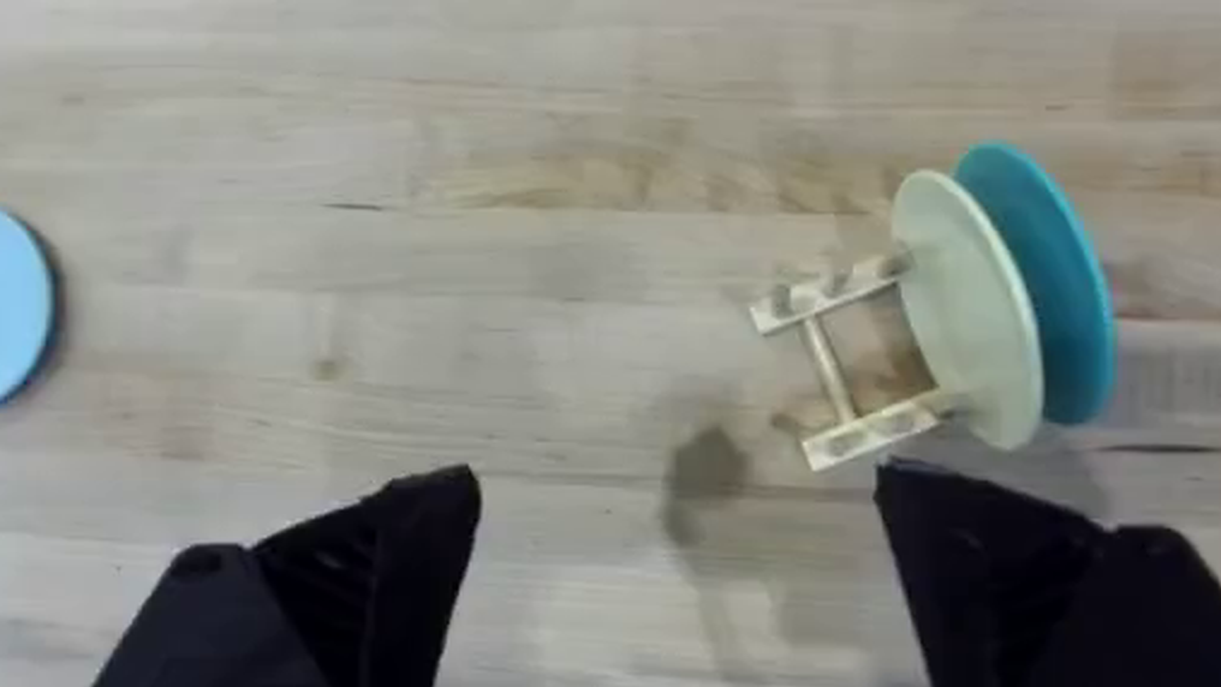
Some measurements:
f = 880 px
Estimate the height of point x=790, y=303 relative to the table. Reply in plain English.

Measured up from the table, point x=790, y=303 is at 0.016 m.

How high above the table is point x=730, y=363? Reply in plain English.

Point x=730, y=363 is 0.000 m above the table.

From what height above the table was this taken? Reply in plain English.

The lens's height over the table is 0.422 m.

